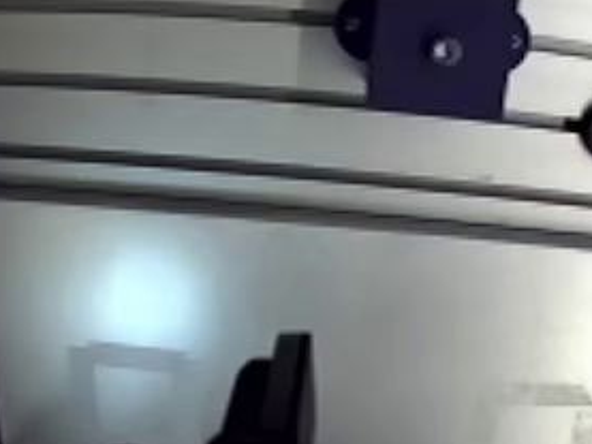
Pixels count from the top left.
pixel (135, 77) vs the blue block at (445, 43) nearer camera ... The blue block at (445, 43).
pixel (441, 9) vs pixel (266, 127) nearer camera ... Pixel (441, 9).
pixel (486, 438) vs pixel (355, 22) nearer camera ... Pixel (355, 22).
